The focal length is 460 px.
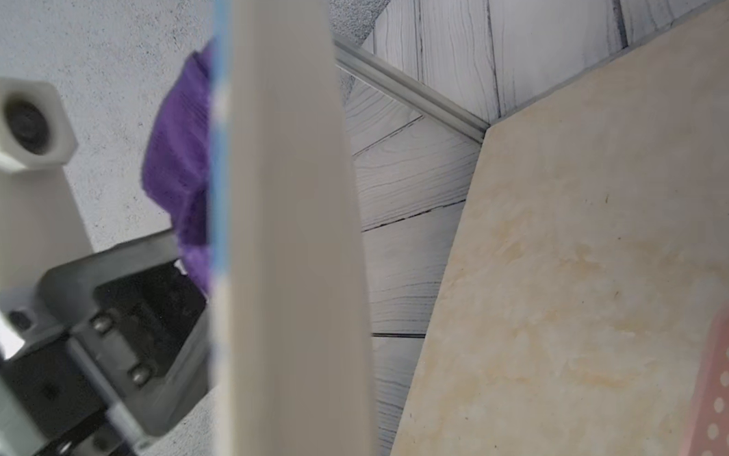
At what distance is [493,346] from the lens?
562mm

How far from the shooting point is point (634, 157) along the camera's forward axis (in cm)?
49.0

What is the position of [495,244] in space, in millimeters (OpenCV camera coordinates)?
(176, 24, 639)

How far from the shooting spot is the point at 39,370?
0.467ft

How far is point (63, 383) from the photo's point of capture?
0.145 metres

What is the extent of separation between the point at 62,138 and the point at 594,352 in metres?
0.445

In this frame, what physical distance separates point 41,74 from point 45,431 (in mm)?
584

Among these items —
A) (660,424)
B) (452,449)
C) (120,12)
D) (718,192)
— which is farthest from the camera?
(120,12)

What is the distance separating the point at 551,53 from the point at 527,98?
0.100m

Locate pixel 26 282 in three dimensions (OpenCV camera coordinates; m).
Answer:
(-0.126, 0.019, 0.162)

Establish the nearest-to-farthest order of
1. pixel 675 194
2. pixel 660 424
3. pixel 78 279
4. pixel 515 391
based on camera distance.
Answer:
pixel 78 279 < pixel 660 424 < pixel 675 194 < pixel 515 391

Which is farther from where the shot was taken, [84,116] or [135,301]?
[84,116]

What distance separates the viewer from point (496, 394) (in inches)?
20.53

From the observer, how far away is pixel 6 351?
0.458 feet

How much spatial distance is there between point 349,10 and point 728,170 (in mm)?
493

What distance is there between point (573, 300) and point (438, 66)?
0.395 metres

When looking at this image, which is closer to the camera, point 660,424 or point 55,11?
point 660,424

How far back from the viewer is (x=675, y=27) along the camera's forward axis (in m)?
0.509

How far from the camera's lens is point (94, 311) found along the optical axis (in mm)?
148

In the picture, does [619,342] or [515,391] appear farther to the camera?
[515,391]

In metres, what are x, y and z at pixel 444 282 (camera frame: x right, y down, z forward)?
(0.120, 0.081, 0.712)

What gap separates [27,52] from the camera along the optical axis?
565 millimetres
